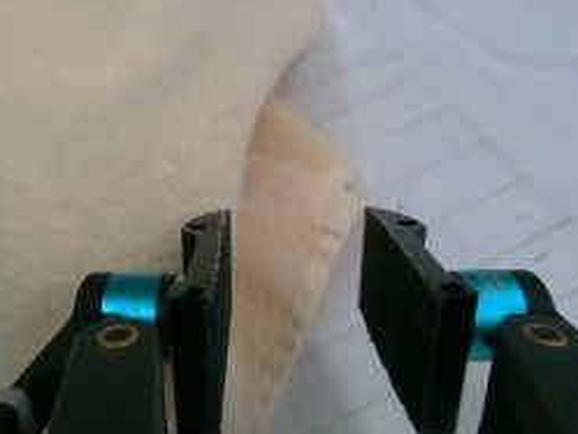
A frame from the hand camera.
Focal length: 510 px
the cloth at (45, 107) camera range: 5.6 inches
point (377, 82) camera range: 8.1 inches
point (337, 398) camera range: 5.3 inches
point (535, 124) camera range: 7.5 inches
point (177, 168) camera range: 5.2 inches
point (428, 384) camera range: 3.0 inches
